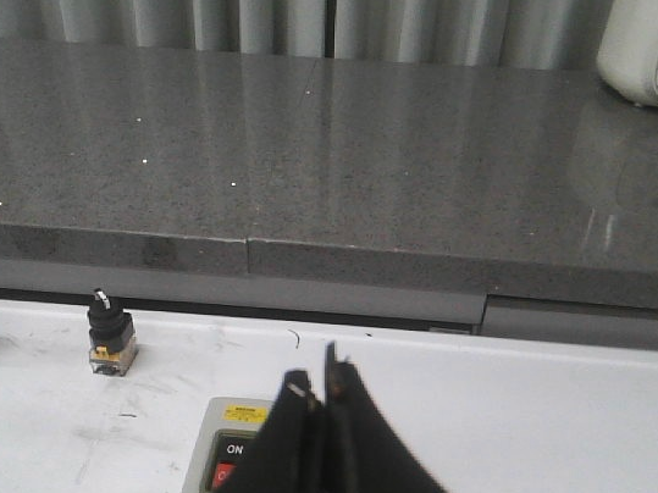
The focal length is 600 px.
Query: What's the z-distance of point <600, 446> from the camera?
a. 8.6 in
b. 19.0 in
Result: b
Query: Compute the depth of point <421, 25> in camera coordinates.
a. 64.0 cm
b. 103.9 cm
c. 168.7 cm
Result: b
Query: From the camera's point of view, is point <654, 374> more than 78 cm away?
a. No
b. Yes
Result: a
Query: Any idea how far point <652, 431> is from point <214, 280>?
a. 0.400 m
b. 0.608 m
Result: a
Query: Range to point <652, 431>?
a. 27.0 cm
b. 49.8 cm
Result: b
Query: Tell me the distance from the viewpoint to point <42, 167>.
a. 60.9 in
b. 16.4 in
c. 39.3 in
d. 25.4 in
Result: d
